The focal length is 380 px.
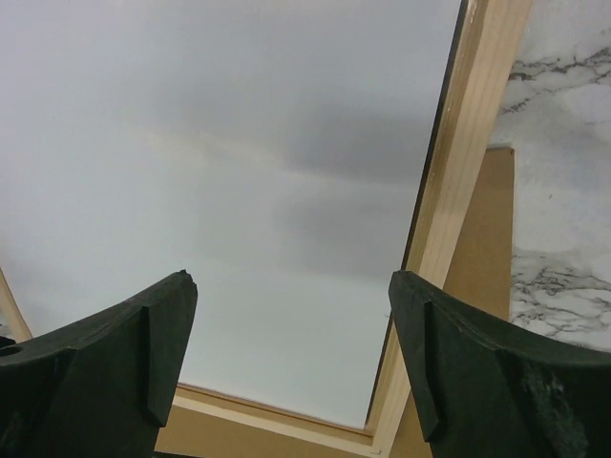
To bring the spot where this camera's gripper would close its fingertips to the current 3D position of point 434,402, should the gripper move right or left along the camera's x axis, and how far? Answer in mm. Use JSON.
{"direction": "right", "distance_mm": 41}

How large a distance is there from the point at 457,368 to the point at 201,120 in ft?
0.60

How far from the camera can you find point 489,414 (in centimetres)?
7.2

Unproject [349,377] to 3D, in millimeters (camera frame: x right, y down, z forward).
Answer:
(32, 112, 285)

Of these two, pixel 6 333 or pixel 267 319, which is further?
pixel 6 333

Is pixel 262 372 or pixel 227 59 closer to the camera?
pixel 227 59

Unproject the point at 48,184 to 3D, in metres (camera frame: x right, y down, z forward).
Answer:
(-0.185, -0.033, 0.263)

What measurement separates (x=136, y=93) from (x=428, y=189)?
172mm

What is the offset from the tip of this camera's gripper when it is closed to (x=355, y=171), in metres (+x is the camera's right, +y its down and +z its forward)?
(0.032, -0.052, 0.056)

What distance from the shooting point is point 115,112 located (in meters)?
0.22

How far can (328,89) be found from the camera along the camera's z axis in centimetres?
18.8

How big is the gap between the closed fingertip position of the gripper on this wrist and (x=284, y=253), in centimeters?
9.2

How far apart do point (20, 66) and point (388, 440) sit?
0.36 metres

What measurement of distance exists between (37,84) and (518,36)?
25.9 centimetres

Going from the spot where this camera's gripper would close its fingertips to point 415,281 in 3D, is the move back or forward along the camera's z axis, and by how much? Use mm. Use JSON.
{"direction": "back", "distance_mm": 23}

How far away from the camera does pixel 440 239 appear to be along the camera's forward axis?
0.623 ft

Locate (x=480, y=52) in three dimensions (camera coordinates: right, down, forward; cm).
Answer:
(6.8, -7.0, 14.6)

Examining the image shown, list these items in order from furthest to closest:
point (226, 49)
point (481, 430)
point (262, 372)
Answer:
point (262, 372), point (226, 49), point (481, 430)

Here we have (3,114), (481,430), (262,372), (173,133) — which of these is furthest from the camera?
(262,372)

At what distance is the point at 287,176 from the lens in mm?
216

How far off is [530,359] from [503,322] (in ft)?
0.10

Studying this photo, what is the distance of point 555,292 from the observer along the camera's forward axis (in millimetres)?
216

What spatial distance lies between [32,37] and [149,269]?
158 millimetres

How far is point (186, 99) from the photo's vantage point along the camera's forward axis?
0.682 feet

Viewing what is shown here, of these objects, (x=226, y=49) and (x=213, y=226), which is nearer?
(x=226, y=49)

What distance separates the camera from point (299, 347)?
0.28m

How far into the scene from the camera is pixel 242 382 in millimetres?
319
